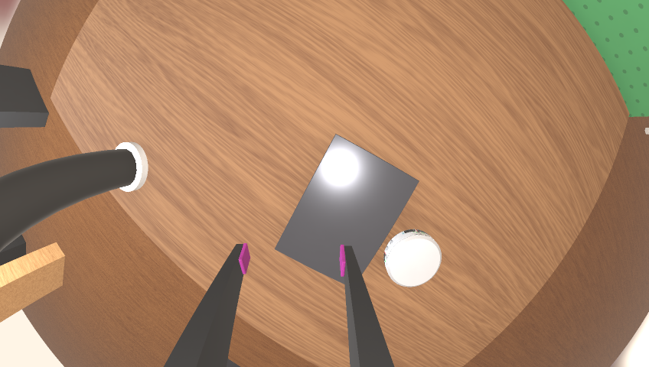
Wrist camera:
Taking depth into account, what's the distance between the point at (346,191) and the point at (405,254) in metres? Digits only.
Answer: 0.12
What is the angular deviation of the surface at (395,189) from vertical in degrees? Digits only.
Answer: 90
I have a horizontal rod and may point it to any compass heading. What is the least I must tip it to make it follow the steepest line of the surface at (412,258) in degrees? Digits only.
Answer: 0
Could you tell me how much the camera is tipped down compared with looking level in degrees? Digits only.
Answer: 81
